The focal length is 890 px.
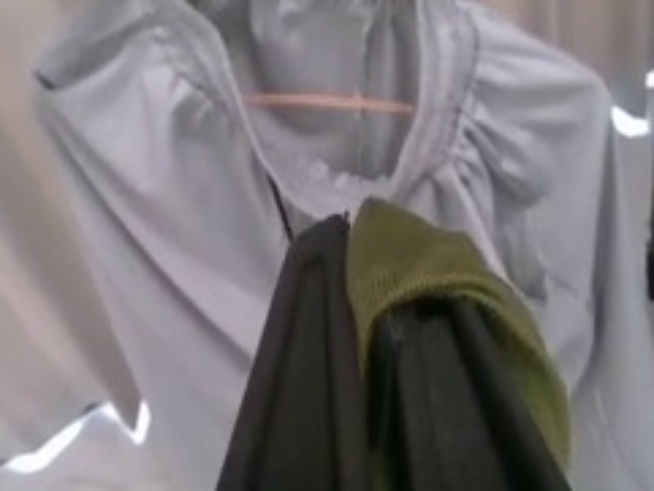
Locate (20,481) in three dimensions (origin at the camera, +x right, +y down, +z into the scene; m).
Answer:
(-0.554, 0.424, 1.555)

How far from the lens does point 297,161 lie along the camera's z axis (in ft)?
1.92

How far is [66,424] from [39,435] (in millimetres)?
51

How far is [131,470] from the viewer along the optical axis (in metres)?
1.52

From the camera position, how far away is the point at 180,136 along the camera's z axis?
580mm

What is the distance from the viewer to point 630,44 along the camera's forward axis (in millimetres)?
1816

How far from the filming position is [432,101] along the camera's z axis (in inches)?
20.15

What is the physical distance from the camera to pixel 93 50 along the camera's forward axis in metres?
0.57

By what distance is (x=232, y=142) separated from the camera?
0.58 m

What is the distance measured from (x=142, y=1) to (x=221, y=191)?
5.45 inches

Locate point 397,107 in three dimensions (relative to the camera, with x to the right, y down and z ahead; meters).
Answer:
(0.040, -0.081, 0.527)

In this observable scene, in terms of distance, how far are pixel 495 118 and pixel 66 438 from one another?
1282 millimetres

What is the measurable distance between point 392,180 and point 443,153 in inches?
1.36

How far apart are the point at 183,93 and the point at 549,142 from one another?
227 mm

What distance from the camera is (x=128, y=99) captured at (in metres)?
0.57

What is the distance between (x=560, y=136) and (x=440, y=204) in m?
0.08

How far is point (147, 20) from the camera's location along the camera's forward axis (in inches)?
21.29

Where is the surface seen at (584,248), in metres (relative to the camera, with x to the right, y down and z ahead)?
(0.166, 0.002, 0.591)
